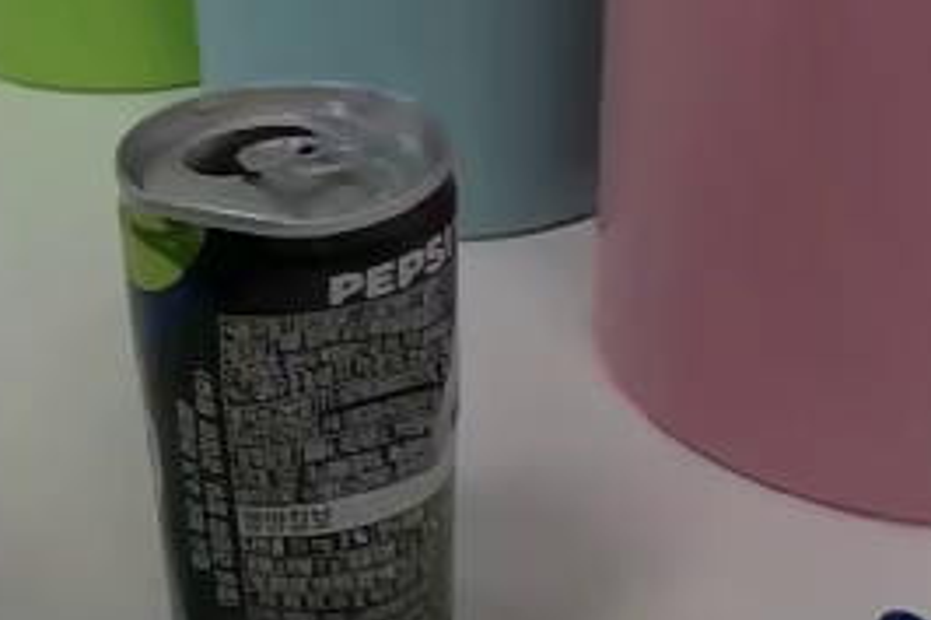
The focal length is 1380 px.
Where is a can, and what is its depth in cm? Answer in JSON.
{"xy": [295, 306], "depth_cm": 19.8}
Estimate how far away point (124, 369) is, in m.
0.35
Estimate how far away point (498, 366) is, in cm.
35.0
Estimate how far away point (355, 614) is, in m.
0.23
